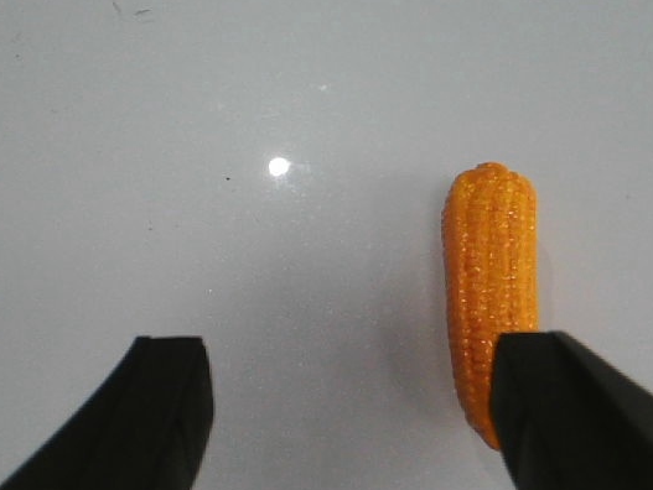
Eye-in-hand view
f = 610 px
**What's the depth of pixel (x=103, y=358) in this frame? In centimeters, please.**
approx. 34 centimeters

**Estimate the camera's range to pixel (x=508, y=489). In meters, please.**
approx. 0.29 meters

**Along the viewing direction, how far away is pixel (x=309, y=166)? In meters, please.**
approx. 0.37 meters

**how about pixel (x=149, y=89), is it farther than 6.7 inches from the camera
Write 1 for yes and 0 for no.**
1

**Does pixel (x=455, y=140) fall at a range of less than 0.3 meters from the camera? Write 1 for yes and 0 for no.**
0

